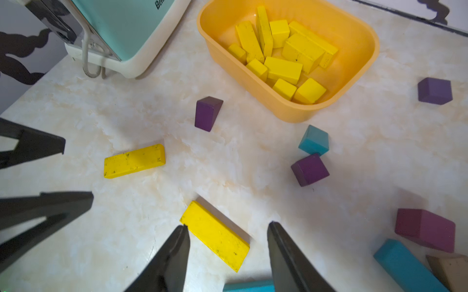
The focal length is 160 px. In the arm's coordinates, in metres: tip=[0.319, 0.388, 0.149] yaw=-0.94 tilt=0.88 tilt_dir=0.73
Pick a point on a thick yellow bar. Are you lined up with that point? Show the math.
Thick yellow bar: pixel (215, 235)
Where the gripper would land if lowered straight down: (240, 224)
Offset right in the picture ~ -0.031 m
Offset up in the picture ~ -0.012 m
Picture right, in the arm's axes = (cos(yaw), sin(yaw)) = (cos(-0.94), sin(-0.94)) = (0.590, -0.808)
Picture up, in the arm's axes = (-sin(yaw), cos(yaw)) = (0.808, 0.590)
Move = offset right * picture right + offset up * picture up = -0.031 * (0.590, -0.808) + (-0.012) * (0.808, 0.590) = (-0.028, 0.018) m
New position = tip + move = (0.319, 0.388) + (-0.028, 0.018) = (0.291, 0.406) m
Length of the move = sqrt((-0.028)**2 + 0.018**2) = 0.033 m
Lined up (within 0.02 m)? 0.033 >= 0.02, so no
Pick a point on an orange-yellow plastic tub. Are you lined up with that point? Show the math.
Orange-yellow plastic tub: pixel (354, 30)
Where the gripper would land if lowered straight down: (240, 224)
Offset right in the picture ~ 0.169 m
Offset up in the picture ~ 0.235 m
Picture right, in the arm's axes = (cos(yaw), sin(yaw)) = (cos(-0.94), sin(-0.94)) = (0.590, -0.808)
Picture up, in the arm's axes = (-sin(yaw), cos(yaw)) = (0.808, 0.590)
Move = offset right * picture right + offset up * picture up = 0.169 * (0.590, -0.808) + 0.235 * (0.808, 0.590) = (0.290, 0.002) m
New position = tip + move = (0.319, 0.388) + (0.290, 0.002) = (0.609, 0.390) m
Length of the move = sqrt(0.290**2 + 0.002**2) = 0.290 m
Lined up (within 0.02 m)? 0.290 >= 0.02, so no
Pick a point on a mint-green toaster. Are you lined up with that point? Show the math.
Mint-green toaster: pixel (121, 27)
Where the gripper would land if lowered straight down: (240, 224)
Offset right in the picture ~ -0.171 m
Offset up in the picture ~ 0.254 m
Picture right, in the arm's axes = (cos(yaw), sin(yaw)) = (cos(-0.94), sin(-0.94)) = (0.590, -0.808)
Picture up, in the arm's axes = (-sin(yaw), cos(yaw)) = (0.808, 0.590)
Move = offset right * picture right + offset up * picture up = -0.171 * (0.590, -0.808) + 0.254 * (0.808, 0.590) = (0.104, 0.288) m
New position = tip + move = (0.319, 0.388) + (0.104, 0.288) = (0.423, 0.676) m
Length of the move = sqrt(0.104**2 + 0.288**2) = 0.306 m
Lined up (within 0.02 m)? 0.306 >= 0.02, so no
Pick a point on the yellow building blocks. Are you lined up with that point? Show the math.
Yellow building blocks: pixel (285, 69)
Where the gripper would land if lowered straight down: (240, 224)
Offset right in the picture ~ 0.079 m
Offset up in the picture ~ 0.216 m
Picture right, in the arm's axes = (cos(yaw), sin(yaw)) = (cos(-0.94), sin(-0.94)) = (0.590, -0.808)
Picture up, in the arm's axes = (-sin(yaw), cos(yaw)) = (0.808, 0.590)
Move = offset right * picture right + offset up * picture up = 0.079 * (0.590, -0.808) + 0.216 * (0.808, 0.590) = (0.221, 0.064) m
New position = tip + move = (0.319, 0.388) + (0.221, 0.064) = (0.540, 0.452) m
Length of the move = sqrt(0.221**2 + 0.064**2) = 0.230 m
Lined up (within 0.02 m)? 0.230 >= 0.02, so no
